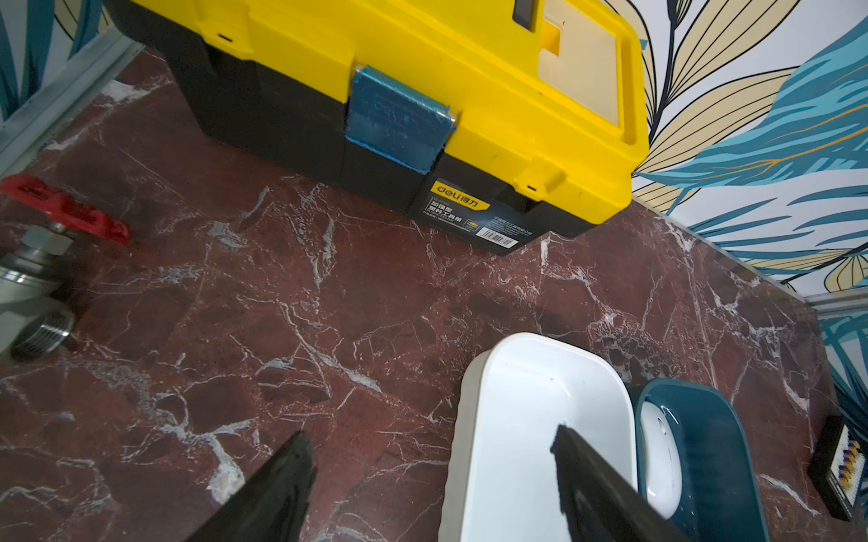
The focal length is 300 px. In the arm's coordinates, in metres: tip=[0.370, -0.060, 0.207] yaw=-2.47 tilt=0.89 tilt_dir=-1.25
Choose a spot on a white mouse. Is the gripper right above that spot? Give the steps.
White mouse: at (661, 452)
Spot straight below the gripper: (345, 408)
Error right in the image ≈ 0.331 m
Error up in the image ≈ -0.048 m
Image right, in the arm's axes = (cos(yaw), sin(yaw)) = (cos(-2.47), sin(-2.47)) = (-0.783, -0.622)
Image up, in the arm's axes = (-sin(yaw), cos(yaw)) = (0.622, -0.783)
Move = error right · image right + error up · image up = 0.331 · (-0.783, -0.622) + (-0.048) · (0.622, -0.783) = (-0.289, -0.168) m
New position = tip + move = (0.370, -0.060) + (-0.289, -0.168) = (0.081, -0.228) m
Distance to move = √((-0.289)² + (-0.168)²) = 0.334 m
Lined up (within 0.02 m)? 0.334 ≥ 0.02, so no
